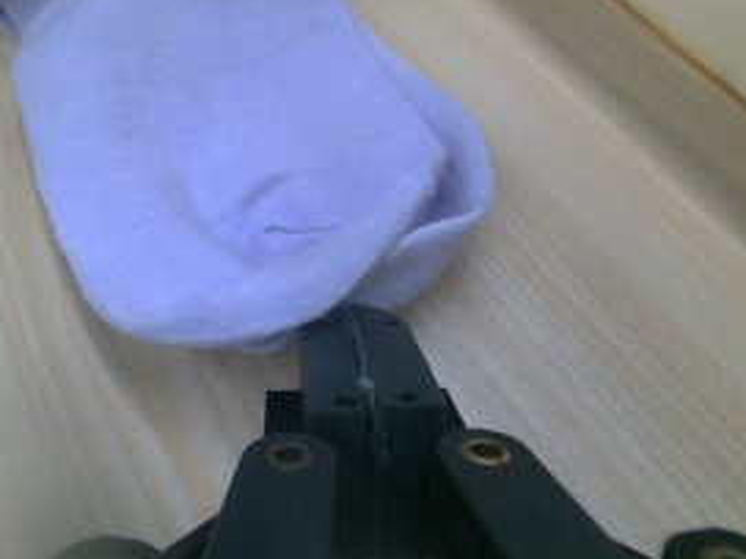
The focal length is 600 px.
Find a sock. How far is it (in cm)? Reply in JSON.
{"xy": [262, 169], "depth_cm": 11.3}
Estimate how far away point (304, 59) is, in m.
0.128
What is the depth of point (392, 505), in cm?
7.0
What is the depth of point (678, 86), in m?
0.141
